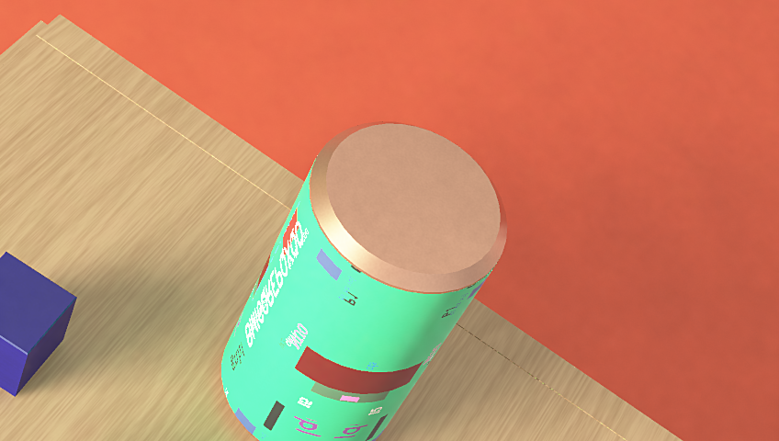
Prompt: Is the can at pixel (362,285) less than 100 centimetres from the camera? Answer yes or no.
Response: Yes

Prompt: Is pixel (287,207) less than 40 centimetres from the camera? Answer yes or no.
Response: No

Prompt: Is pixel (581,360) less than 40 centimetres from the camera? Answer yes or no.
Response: No

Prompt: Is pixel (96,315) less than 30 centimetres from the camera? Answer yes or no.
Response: No

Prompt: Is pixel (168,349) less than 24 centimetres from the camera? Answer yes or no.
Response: No

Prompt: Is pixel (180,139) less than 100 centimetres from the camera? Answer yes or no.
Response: Yes

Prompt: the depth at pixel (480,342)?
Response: 63.6 centimetres, roughly.

